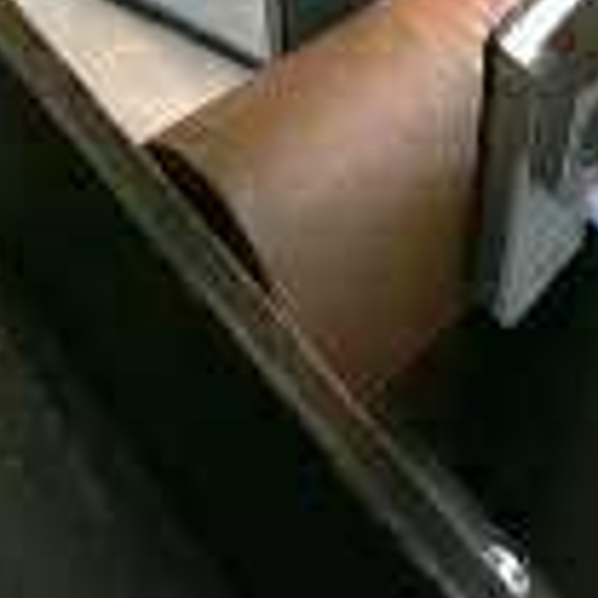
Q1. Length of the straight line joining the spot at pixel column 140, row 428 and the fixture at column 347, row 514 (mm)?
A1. ~52 mm.

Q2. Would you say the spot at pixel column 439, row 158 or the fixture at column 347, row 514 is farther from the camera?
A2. The spot at pixel column 439, row 158.

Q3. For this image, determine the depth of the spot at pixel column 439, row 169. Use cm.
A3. ~12.6 cm.

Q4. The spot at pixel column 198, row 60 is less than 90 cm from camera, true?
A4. Yes.

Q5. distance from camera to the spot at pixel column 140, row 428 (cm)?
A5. ~13.8 cm.

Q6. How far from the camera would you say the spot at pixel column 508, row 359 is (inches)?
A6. ~7.3 in.

